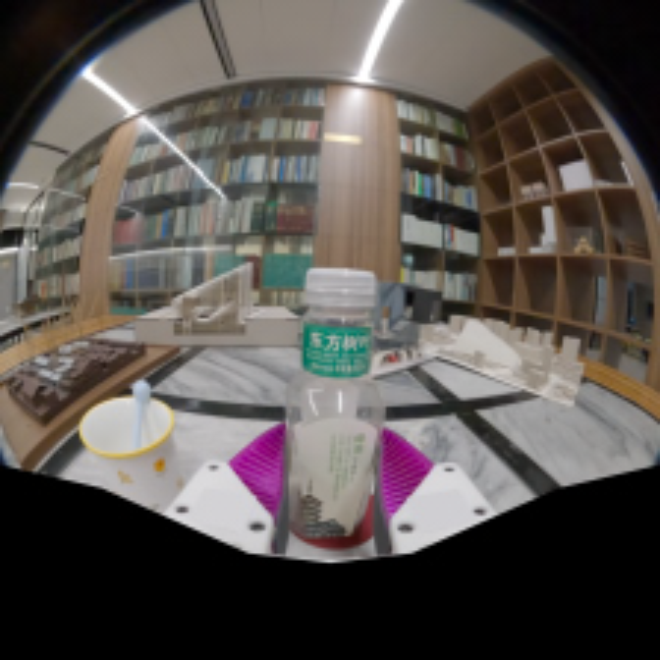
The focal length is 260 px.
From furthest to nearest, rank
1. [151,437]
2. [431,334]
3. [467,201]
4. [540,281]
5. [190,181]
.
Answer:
[467,201]
[190,181]
[540,281]
[431,334]
[151,437]

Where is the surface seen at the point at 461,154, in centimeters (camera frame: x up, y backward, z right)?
(192.2, -205.4, 143.9)

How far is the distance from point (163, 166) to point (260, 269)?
66.39 inches

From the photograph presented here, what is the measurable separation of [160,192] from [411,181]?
8.193 ft

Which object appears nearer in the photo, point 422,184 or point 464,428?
point 464,428

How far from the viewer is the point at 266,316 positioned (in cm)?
78.5

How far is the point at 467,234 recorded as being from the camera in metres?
2.244

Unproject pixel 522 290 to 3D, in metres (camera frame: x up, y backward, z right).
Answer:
(0.352, -1.819, 1.737)

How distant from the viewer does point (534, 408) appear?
372 millimetres

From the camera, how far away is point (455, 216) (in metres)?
2.735

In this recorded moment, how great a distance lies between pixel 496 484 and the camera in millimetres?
205

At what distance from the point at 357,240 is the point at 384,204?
0.428 metres

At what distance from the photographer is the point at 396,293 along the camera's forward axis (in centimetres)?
64.8

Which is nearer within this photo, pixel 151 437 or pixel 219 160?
pixel 151 437

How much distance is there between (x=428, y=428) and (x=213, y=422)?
31.8 cm

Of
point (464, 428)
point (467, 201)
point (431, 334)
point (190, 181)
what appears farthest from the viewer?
point (467, 201)

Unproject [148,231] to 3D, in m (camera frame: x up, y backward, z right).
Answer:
(0.985, -1.960, -1.827)

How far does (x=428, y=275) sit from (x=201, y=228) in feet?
7.074

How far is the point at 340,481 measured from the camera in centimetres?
13.9

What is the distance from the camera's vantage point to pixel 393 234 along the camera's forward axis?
215.1 cm

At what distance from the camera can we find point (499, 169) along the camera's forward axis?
5.745 feet

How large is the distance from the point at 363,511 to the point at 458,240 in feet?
8.675

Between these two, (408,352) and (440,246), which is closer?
(408,352)
